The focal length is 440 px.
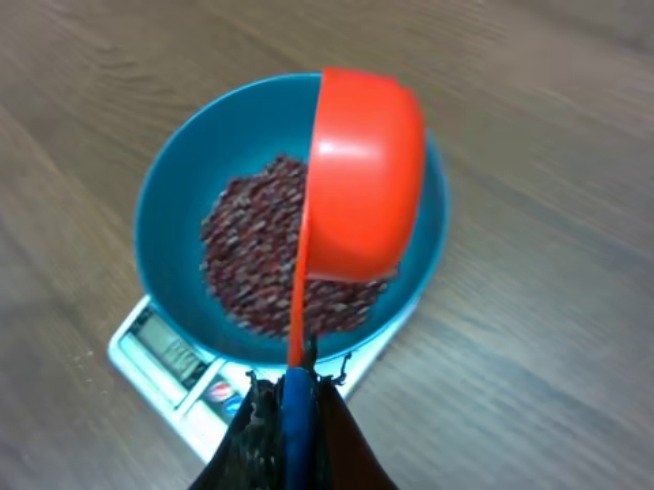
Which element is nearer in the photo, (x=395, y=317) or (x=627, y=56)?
(x=395, y=317)

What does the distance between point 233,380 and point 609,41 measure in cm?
39.0

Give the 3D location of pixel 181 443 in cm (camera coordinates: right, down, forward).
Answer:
(-9.8, 13.3, 29.2)

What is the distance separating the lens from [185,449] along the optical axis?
0.290m

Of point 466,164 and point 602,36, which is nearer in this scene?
point 466,164

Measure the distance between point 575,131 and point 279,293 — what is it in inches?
10.02

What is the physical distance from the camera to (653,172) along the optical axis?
0.319 meters

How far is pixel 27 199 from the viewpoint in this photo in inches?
15.07

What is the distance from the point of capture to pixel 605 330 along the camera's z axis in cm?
28.6

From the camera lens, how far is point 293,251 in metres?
0.267

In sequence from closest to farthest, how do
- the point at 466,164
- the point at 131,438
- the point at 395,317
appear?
the point at 395,317, the point at 131,438, the point at 466,164

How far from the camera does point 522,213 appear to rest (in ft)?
1.052

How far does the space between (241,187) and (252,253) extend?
5.3cm

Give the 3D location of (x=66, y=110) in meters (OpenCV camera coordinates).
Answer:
(-0.254, -0.131, 0.415)

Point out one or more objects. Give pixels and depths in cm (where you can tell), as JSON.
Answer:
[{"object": "scoop", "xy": [364, 169]}, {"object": "bowl", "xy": [157, 225], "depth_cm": 25.3}]

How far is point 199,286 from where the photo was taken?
265 mm

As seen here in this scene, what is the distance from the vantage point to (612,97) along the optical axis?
0.345m

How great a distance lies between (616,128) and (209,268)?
1.022ft
